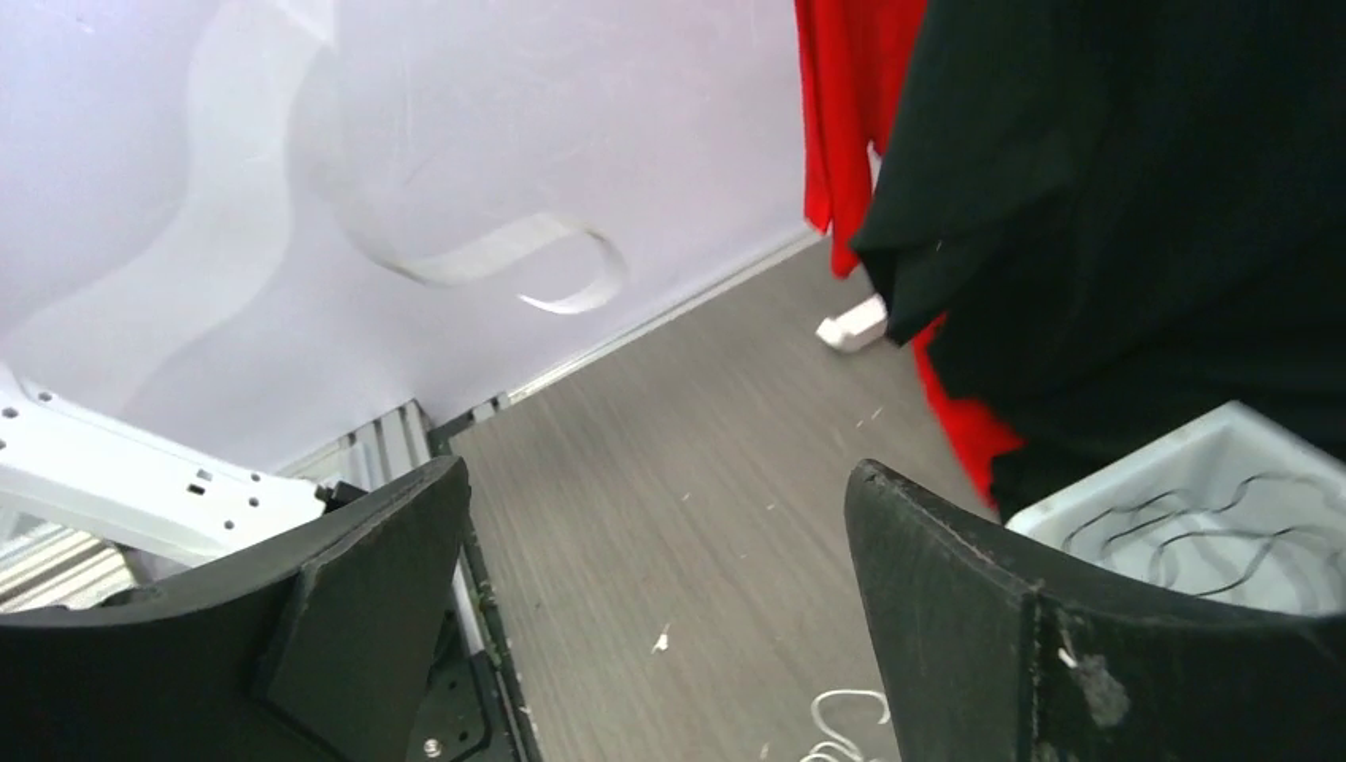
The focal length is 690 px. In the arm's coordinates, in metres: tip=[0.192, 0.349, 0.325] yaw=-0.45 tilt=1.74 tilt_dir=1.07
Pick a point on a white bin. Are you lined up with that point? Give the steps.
White bin: at (1208, 516)
Where the gripper would land if lowered vertically: below the image
Gap right in the image ≈ 0.244 m
Gap up in the image ≈ 0.142 m
Image right, in the arm's axes = (cos(yaw), sin(yaw)) = (cos(-0.45), sin(-0.45)) = (0.900, -0.435)
Image up, in the arm's axes = (-sin(yaw), cos(yaw)) = (0.435, 0.900)
Move = gap right · image right + gap up · image up = 0.244 · (0.900, -0.435) + 0.142 · (0.435, 0.900) = (0.281, 0.022) m
Goal = tip + move = (0.192, 0.349) + (0.281, 0.022) = (0.473, 0.371) m
Distance to move = √(0.281² + 0.022²) = 0.282 m
Lined up (within 0.02 m)? 0.282 ≥ 0.02, so no
